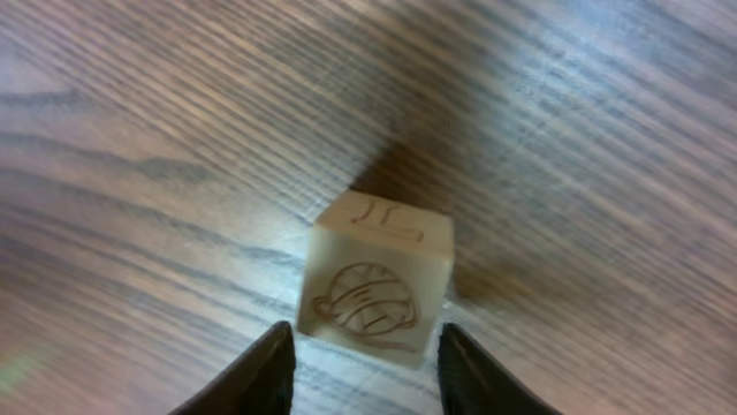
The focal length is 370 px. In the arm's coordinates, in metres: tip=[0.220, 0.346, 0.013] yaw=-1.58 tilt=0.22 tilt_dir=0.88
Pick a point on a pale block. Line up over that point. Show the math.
Pale block: at (380, 257)
Spot straight below the gripper: (377, 300)
Error right in the image: about 0.004 m
Error up in the image: about 0.027 m
Image right, in the arm's axes = (cos(yaw), sin(yaw)) = (cos(-1.58), sin(-1.58)) = (-0.009, -1.000)
Image up, in the arm's axes = (-sin(yaw), cos(yaw)) = (1.000, -0.009)
Move = error right * image right + error up * image up = 0.004 * (-0.009, -1.000) + 0.027 * (1.000, -0.009) = (0.027, -0.004) m
New position = tip + move = (0.220, 0.346) + (0.027, -0.004) = (0.247, 0.342) m
Length of the move = sqrt(0.027^2 + (-0.004)^2) = 0.027 m
Lined up already (within 0.02 m)? 0.027 >= 0.02, so no
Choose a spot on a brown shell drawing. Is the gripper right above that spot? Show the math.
Brown shell drawing: at (366, 304)
Spot straight below the gripper: (377, 300)
Error right in the image: about 0.002 m
Error up in the image: about 0.015 m
Image right, in the arm's axes = (cos(yaw), sin(yaw)) = (cos(-1.58), sin(-1.58)) = (-0.009, -1.000)
Image up, in the arm's axes = (-sin(yaw), cos(yaw)) = (1.000, -0.009)
Move = error right * image right + error up * image up = 0.002 * (-0.009, -1.000) + 0.015 * (1.000, -0.009) = (0.015, -0.002) m
New position = tip + move = (0.220, 0.346) + (0.015, -0.002) = (0.235, 0.344) m
Length of the move = sqrt(0.015^2 + (-0.002)^2) = 0.015 m
Lined up (within 0.02 m)? 0.015 < 0.02, so yes
